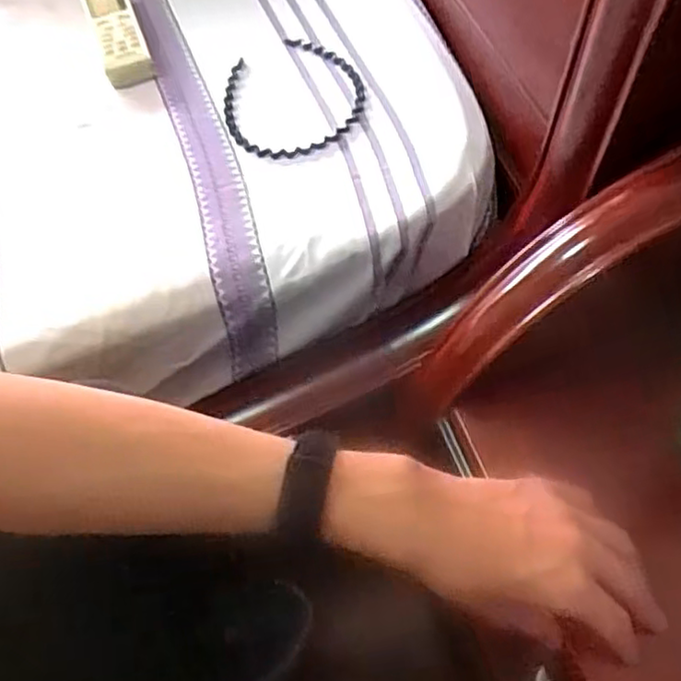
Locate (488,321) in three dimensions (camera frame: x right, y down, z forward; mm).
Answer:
(102, -12, 448)

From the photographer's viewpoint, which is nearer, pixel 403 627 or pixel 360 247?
pixel 360 247

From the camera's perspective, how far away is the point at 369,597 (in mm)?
866

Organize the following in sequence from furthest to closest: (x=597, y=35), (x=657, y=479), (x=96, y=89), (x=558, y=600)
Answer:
(x=96, y=89), (x=657, y=479), (x=597, y=35), (x=558, y=600)

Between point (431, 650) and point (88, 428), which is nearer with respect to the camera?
point (88, 428)

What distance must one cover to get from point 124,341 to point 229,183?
0.15m

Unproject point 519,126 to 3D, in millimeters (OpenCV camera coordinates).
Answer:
(200, -231, 751)

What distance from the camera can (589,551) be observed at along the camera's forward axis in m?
0.33

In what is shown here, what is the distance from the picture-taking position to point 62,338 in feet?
1.71

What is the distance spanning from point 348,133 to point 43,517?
1.292 feet

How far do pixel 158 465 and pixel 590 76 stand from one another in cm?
36.1

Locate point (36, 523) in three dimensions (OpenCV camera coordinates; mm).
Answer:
(-148, 91, 328)

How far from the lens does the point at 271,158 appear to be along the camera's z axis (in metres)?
0.58

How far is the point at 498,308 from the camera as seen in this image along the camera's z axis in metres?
0.44

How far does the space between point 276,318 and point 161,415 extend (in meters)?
0.22

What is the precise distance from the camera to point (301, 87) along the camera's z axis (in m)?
0.64

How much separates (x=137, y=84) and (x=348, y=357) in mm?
313

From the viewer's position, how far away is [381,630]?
879 millimetres

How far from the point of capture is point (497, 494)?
34.7 cm

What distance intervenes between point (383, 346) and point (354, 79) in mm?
236

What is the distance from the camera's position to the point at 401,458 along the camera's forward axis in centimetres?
34.5

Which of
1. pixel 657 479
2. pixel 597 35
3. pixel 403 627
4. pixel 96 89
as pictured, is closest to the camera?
pixel 597 35

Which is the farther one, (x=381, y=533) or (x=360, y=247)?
(x=360, y=247)
